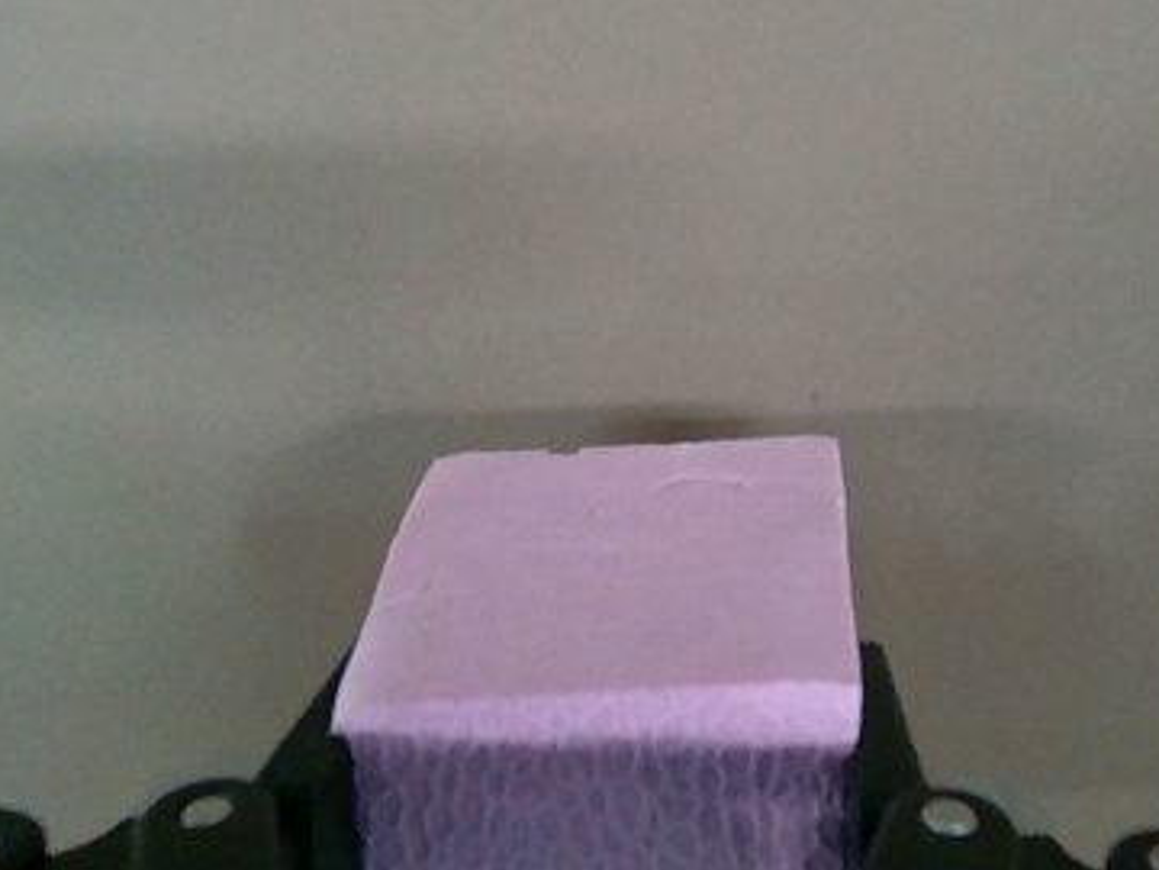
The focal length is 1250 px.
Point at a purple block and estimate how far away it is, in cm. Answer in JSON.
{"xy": [597, 704], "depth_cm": 12.9}
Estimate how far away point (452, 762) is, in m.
0.128
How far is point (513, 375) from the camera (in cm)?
22.7
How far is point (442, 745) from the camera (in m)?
0.128
